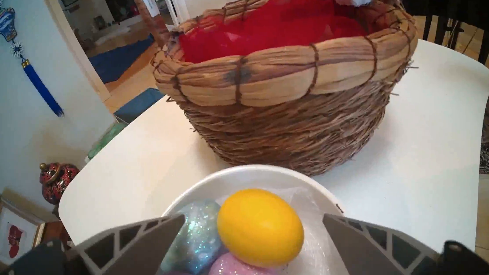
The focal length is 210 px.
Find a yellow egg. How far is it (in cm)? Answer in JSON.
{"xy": [260, 229], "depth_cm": 10.2}
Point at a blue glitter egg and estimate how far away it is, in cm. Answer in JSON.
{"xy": [195, 247], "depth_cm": 12.3}
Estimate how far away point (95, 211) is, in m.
0.228
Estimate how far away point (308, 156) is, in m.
0.176
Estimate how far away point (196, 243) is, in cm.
12.3
